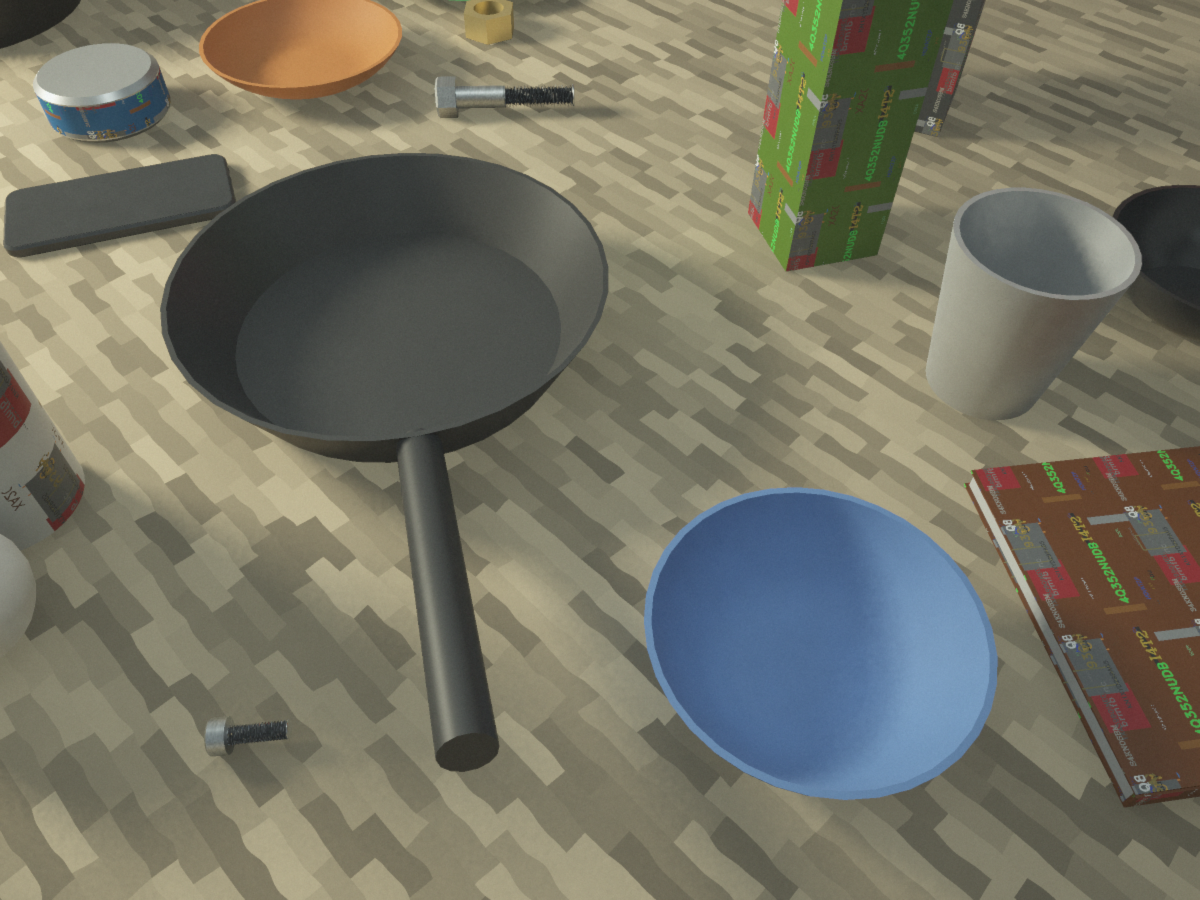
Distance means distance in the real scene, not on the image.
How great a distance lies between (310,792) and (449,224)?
36.1 cm

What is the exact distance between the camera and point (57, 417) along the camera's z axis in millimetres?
502

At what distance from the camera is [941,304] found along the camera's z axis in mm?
490

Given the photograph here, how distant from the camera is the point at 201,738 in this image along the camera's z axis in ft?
1.27

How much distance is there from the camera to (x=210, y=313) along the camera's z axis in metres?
0.53

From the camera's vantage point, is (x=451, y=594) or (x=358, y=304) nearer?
(x=451, y=594)

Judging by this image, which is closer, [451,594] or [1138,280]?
[451,594]

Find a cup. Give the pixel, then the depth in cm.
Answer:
(1010,322), 45.0 cm

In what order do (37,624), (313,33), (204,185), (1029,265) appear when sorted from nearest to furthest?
(37,624)
(1029,265)
(204,185)
(313,33)

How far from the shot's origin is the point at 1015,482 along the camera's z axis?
1.535ft

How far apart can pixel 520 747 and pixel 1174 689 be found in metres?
0.28

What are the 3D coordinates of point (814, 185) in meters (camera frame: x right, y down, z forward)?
(0.124, -0.153, 0.543)

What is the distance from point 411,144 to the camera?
0.68 metres

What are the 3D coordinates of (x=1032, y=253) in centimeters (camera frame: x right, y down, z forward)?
(23.2, -10.6, 50.3)

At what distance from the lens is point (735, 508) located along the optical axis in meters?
0.42

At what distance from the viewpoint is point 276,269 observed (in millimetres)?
571

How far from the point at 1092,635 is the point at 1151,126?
483mm

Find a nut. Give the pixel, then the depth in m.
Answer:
(489,20), 0.760 m

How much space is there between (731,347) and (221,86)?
1.532ft
